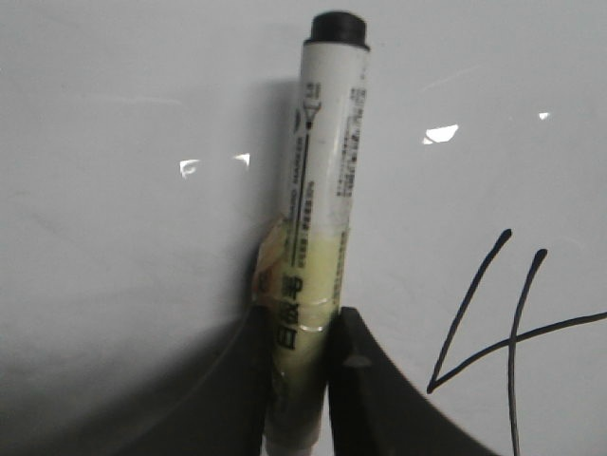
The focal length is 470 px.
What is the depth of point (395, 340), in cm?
14.4
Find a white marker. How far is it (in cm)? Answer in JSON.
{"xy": [300, 263], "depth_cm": 10.4}
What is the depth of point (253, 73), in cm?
11.8
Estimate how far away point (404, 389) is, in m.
0.08
